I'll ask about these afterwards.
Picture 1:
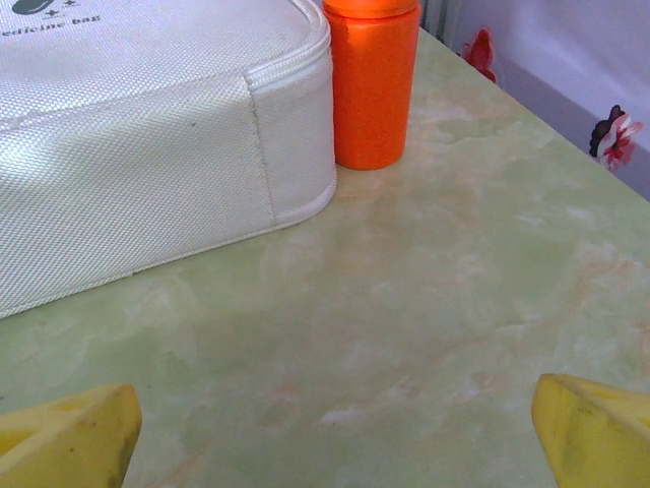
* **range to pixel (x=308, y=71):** 17.0 centimeters.
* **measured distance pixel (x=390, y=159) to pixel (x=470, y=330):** 12.0 centimeters.
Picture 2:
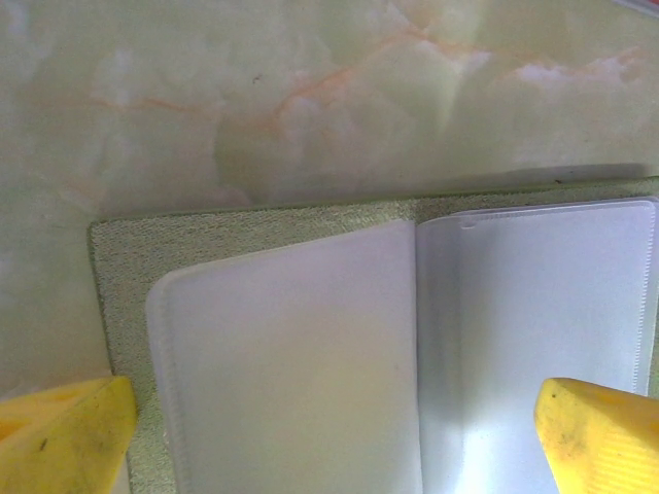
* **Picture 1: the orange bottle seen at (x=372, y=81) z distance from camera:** 20.5 centimeters.
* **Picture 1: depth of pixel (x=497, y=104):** 30.2 centimeters.
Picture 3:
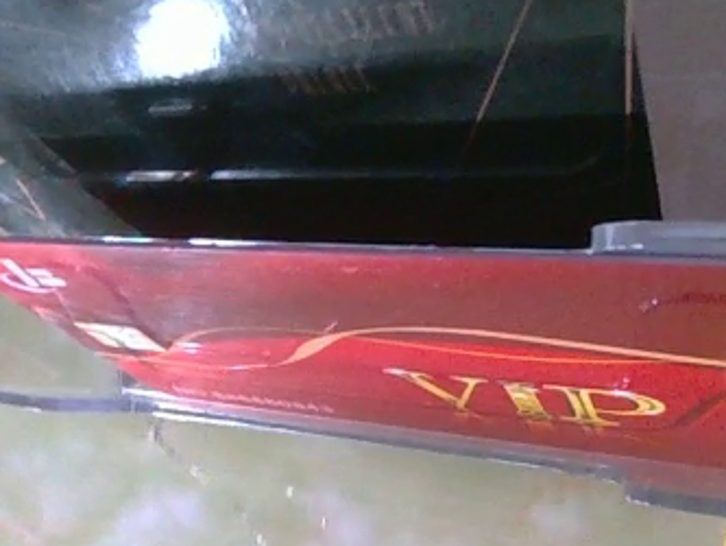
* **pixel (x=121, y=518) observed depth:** 14.7 centimeters.
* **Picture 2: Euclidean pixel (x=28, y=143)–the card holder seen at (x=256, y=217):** 5.0 centimeters.
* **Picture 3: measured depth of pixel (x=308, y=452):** 13.2 centimeters.
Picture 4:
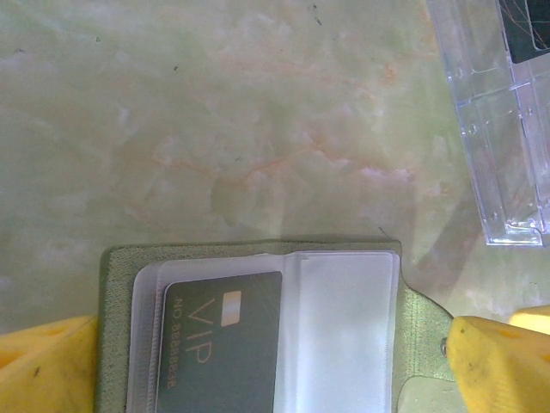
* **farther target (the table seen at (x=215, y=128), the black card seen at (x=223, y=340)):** The table.
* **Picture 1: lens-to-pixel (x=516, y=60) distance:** 36.6 centimeters.
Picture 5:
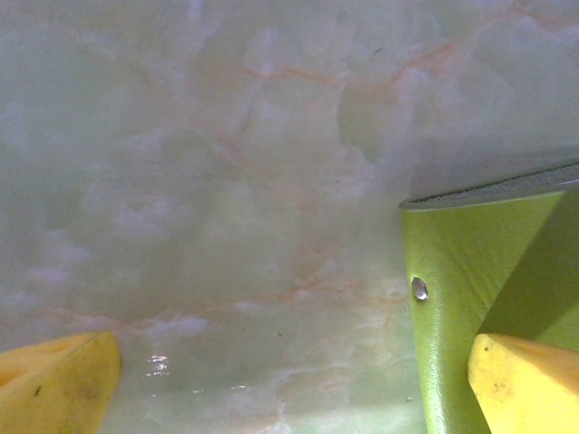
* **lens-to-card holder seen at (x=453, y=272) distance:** 8.5 centimeters.
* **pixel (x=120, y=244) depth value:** 9.2 centimeters.
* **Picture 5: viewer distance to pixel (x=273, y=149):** 9.3 centimeters.
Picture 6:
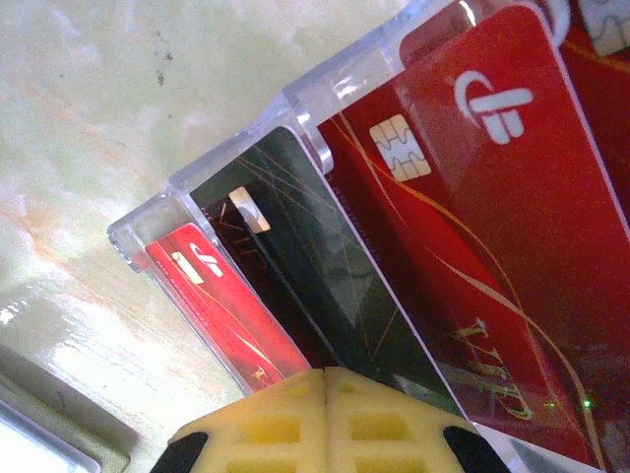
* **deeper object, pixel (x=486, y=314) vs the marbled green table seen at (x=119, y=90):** The marbled green table seen at (x=119, y=90).
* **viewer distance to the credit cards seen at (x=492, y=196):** 6.1 centimeters.
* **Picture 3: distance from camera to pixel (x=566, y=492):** 11.6 centimeters.
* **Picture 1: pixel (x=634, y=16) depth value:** 26.2 centimeters.
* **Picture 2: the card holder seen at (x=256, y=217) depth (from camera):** 9.4 centimeters.
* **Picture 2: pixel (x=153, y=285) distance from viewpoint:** 9.2 centimeters.
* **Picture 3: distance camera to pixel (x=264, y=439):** 13.4 centimeters.
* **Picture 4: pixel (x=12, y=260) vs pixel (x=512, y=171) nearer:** Pixel (x=12, y=260).
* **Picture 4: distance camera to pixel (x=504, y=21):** 20.2 centimeters.
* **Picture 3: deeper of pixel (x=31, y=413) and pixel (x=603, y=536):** Pixel (x=31, y=413).
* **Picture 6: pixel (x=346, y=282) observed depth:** 8.0 centimeters.
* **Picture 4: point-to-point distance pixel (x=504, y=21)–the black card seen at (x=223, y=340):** 23.8 centimeters.
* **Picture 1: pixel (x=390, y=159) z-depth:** 24.9 centimeters.
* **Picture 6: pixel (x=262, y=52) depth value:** 12.5 centimeters.
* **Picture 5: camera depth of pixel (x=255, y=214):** 9.4 centimeters.
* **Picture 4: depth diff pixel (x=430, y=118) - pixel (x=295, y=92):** 4.4 centimeters.
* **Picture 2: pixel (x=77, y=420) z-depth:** 7.5 centimeters.
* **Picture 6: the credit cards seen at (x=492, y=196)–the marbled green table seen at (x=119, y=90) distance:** 11.4 centimeters.
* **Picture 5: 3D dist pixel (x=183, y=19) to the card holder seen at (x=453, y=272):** 9.1 centimeters.
